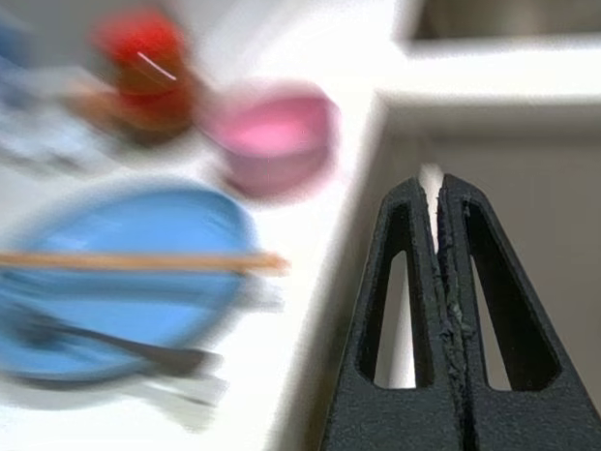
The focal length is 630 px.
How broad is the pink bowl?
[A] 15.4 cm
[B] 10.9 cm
B
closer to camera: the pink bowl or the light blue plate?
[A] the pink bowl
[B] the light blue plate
B
